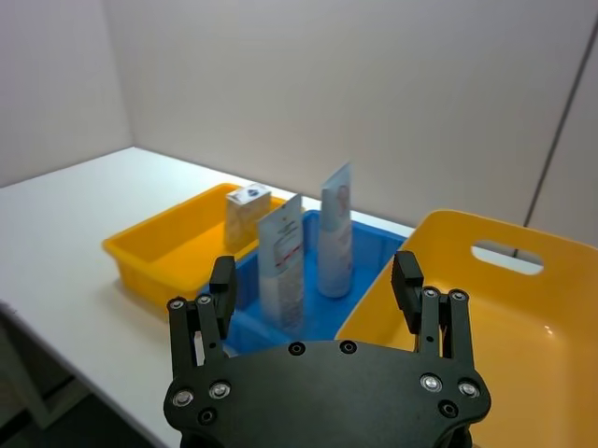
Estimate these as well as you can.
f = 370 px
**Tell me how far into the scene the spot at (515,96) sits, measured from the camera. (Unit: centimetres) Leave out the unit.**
48.9

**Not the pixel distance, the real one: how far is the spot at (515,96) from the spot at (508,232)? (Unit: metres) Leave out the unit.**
0.196

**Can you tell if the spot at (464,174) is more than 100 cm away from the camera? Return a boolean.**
false

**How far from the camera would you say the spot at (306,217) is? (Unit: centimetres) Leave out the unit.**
55.2

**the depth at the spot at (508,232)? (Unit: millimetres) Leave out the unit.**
429

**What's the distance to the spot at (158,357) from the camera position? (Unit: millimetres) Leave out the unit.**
417

